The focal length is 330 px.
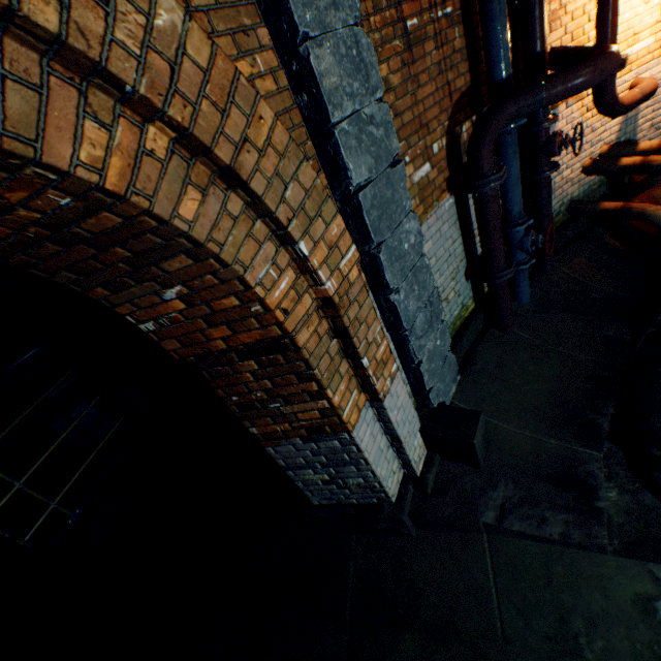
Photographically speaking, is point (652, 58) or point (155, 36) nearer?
point (155, 36)

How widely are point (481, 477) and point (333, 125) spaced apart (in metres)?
3.07

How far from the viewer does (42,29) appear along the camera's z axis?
86 centimetres

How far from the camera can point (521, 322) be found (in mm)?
4137

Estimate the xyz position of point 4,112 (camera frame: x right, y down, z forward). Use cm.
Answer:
(-87, -58, 88)

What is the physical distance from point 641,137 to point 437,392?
4926 mm

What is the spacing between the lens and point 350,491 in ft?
9.95

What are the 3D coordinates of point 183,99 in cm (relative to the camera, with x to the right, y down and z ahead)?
(-53, -83, 118)

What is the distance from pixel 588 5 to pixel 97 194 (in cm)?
536

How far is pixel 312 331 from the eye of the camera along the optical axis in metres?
2.07

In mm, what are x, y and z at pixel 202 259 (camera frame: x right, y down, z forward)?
(-583, -323, 1510)

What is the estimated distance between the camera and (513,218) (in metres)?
3.66

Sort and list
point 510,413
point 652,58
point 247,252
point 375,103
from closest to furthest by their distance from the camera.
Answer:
point 247,252
point 375,103
point 510,413
point 652,58

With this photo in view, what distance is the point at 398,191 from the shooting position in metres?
2.41

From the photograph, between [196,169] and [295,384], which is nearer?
[196,169]

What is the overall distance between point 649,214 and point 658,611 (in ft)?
13.1

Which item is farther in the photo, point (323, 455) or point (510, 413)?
point (510, 413)

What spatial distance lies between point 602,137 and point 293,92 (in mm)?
4852

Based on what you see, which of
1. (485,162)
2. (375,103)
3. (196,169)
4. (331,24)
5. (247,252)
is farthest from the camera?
(485,162)

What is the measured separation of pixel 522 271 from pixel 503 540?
291 centimetres

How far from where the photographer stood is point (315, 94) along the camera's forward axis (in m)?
1.77

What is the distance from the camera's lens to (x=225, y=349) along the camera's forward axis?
80.9 inches

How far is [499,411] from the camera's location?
3.44 metres
